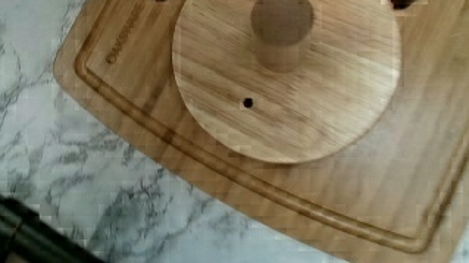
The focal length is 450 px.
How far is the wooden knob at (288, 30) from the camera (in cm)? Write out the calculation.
Actual size ≈ 2.7 cm
Edge pixels: (253, 30), (309, 30)
Apparent size = 309 − 253 = 56 px
Depth = focal length × actual size ÷ apparent size = 450 × 2.7 ÷ 56 = 21.7 cm
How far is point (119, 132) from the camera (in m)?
0.32
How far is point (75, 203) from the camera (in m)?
0.34
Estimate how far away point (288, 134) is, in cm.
27.9
